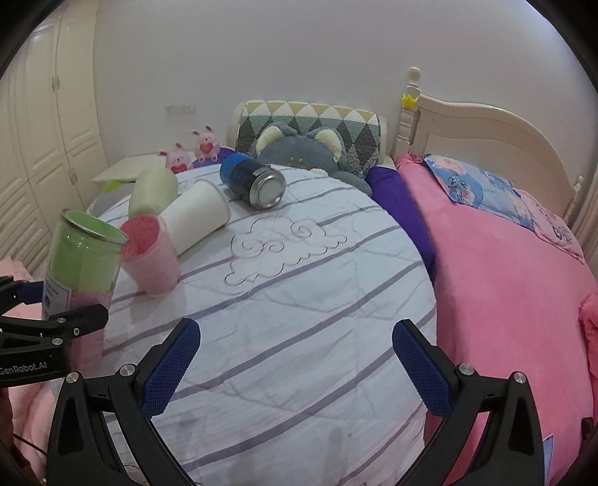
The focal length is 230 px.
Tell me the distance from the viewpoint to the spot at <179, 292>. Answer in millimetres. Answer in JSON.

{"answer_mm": 219}

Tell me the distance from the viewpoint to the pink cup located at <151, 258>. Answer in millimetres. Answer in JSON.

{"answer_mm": 182}

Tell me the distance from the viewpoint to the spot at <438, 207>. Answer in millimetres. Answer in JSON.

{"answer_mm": 691}

